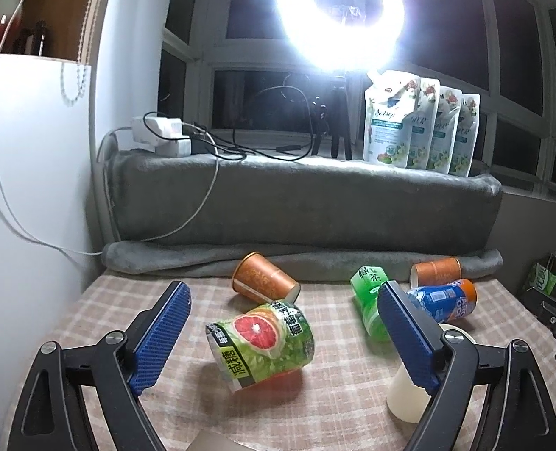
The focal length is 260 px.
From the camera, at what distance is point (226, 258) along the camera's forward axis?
1.446ft

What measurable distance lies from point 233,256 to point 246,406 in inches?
10.35

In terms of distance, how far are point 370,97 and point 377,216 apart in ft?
0.93

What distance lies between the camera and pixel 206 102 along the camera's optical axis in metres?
1.04

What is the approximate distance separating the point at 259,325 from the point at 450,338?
0.20 meters

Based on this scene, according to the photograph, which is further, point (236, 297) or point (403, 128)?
point (403, 128)

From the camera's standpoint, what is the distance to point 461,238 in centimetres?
46.6

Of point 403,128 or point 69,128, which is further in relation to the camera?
point 403,128

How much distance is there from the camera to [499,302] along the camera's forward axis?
355mm

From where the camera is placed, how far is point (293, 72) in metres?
1.02

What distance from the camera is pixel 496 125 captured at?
1.02 m

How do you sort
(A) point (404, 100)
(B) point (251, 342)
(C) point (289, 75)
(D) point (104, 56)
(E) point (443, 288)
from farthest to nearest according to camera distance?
(C) point (289, 75) > (A) point (404, 100) > (D) point (104, 56) > (E) point (443, 288) > (B) point (251, 342)

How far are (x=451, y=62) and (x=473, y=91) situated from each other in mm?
215

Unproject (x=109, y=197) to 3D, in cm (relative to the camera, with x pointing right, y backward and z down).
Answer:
(-31.7, -41.5, -4.8)

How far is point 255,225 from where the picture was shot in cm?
45.5

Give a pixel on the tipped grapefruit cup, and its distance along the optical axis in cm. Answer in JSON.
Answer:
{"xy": [264, 344], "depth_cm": 22.9}

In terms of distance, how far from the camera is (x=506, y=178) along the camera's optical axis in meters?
1.17

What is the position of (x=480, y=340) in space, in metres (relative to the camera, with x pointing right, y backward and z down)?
(0.309, -0.283, 0.183)
